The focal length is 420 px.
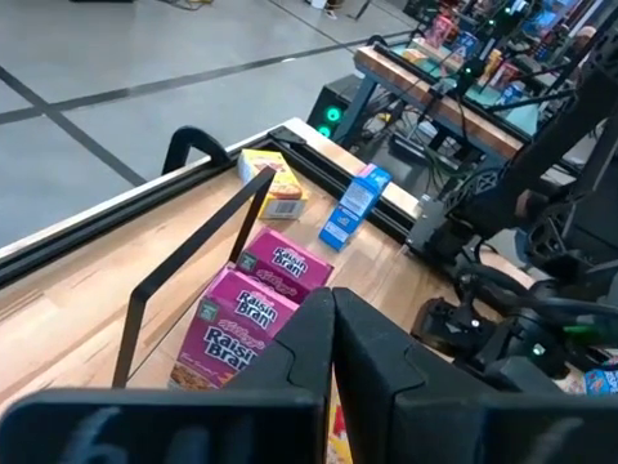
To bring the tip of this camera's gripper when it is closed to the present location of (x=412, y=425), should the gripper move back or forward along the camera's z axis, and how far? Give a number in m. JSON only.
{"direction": "back", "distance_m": 0.056}

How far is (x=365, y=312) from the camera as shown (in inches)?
3.48

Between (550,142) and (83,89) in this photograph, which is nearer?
(550,142)

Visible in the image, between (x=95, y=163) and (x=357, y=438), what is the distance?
6.938 feet

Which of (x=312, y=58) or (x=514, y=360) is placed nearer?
(x=514, y=360)

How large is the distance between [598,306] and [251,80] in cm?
327.2

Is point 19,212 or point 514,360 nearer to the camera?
point 514,360

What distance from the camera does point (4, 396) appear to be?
332 millimetres

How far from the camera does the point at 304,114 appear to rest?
3212 millimetres

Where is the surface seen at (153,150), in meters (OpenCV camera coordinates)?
(-0.811, -0.427, 2.152)

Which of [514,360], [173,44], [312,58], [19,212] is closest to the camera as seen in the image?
[514,360]

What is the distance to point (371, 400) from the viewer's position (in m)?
0.07

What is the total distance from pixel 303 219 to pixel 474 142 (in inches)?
46.78

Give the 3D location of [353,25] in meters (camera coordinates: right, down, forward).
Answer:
(0.594, -2.787, 5.640)

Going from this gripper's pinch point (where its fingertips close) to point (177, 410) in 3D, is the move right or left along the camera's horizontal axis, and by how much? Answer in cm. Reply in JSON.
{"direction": "left", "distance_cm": 1.8}

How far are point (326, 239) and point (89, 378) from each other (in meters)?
0.38

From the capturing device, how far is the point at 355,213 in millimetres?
613

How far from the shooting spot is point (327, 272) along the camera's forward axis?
0.35m

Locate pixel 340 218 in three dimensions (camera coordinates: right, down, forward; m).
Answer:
(0.047, -0.020, 0.628)

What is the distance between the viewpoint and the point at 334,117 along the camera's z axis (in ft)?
7.58

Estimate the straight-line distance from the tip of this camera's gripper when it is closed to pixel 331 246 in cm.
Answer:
54.9

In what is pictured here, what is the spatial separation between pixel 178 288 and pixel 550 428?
1.581 feet

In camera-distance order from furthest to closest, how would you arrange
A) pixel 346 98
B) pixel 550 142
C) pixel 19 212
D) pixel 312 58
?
pixel 312 58 → pixel 346 98 → pixel 19 212 → pixel 550 142

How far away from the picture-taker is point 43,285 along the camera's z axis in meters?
0.41

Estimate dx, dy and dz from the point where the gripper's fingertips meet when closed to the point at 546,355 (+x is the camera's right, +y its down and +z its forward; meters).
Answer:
(0.186, 0.080, 0.231)

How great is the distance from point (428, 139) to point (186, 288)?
2774 mm

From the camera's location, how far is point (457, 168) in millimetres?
2782
